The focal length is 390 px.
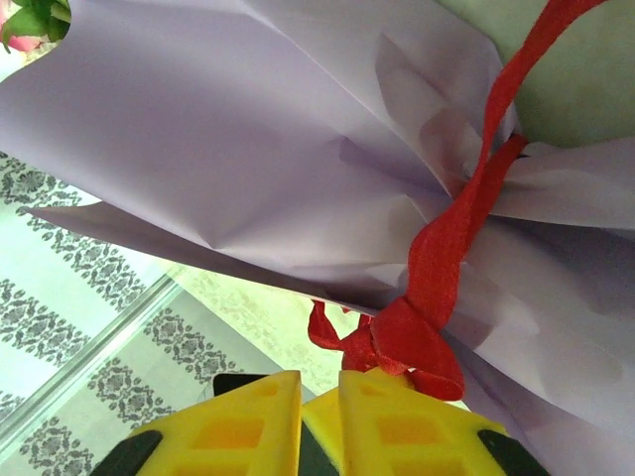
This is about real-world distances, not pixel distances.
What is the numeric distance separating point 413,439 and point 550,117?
102mm

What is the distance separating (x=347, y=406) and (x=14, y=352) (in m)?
0.724

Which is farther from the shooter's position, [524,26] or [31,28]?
[31,28]

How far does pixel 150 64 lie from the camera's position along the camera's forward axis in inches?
6.04

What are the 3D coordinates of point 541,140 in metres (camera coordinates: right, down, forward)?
(0.071, -0.033, 0.124)

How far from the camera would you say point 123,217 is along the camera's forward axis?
0.488ft

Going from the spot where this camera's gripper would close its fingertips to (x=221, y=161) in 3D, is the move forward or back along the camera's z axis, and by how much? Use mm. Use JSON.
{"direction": "forward", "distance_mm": 50}

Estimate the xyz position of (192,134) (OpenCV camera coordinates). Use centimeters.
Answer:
(-4.7, -4.1, 14.7)

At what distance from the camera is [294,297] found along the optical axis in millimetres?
381

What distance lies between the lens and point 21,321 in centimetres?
57.5

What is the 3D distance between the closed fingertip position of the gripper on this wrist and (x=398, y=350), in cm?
2.9

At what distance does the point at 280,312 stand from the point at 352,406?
1.263 ft

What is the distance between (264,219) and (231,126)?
0.039 meters

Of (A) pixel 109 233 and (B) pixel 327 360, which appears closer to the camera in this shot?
(A) pixel 109 233

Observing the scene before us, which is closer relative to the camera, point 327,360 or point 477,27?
point 477,27

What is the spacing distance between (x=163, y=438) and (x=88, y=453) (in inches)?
31.47

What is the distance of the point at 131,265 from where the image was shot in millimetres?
709

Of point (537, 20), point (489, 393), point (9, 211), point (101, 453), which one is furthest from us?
point (101, 453)

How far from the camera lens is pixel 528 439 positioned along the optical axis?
0.133 meters

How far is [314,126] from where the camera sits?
0.457 feet

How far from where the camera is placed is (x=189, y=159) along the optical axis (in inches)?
5.69

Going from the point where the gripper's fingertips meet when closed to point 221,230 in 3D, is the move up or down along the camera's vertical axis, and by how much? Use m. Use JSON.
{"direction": "up", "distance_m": 0.039}

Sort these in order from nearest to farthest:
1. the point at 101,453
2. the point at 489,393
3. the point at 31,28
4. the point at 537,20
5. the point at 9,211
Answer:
1. the point at 537,20
2. the point at 489,393
3. the point at 31,28
4. the point at 9,211
5. the point at 101,453

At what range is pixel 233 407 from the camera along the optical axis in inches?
2.83

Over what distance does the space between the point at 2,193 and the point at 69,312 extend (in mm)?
277

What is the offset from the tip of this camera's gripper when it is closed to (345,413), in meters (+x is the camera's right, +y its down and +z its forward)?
(0.005, -0.002, -0.019)

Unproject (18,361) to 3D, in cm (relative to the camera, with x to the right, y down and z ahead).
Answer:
(-47.9, 19.1, 61.7)
